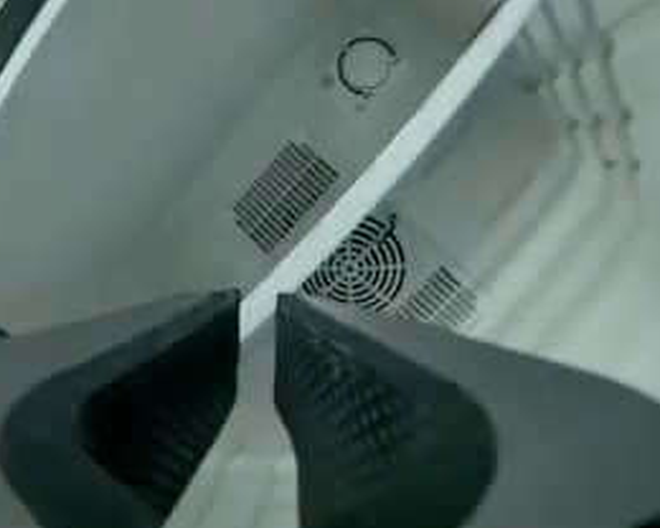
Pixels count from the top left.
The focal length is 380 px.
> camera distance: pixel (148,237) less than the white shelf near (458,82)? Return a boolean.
False
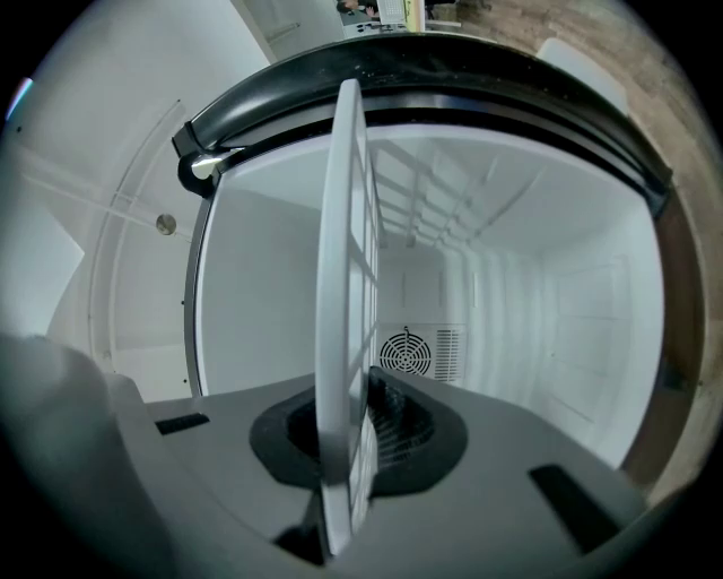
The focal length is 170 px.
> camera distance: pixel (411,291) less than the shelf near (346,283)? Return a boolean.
False
